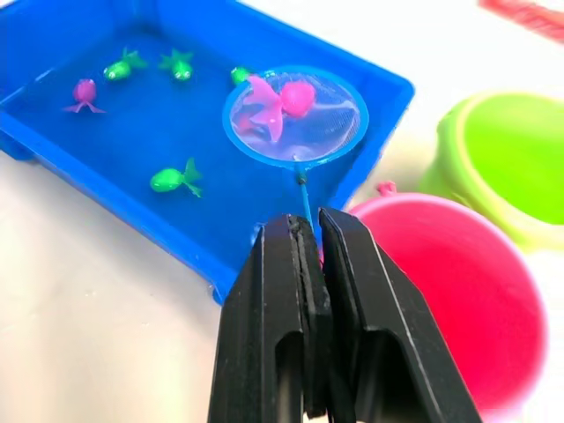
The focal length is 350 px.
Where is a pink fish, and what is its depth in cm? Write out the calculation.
Position in the image: (85, 90)
Endpoints: (84, 79), (84, 105)
Size in the image = 105 - 79 = 26 px
Real size: about 2.2 cm
Distance = focal length * real size / size in the image = 350 * 2.2 / 26 = 29.6 cm
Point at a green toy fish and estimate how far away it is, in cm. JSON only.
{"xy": [179, 65], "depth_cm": 31.7}
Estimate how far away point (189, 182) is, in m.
0.264
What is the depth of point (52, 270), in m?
0.243
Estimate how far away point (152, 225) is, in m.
0.202
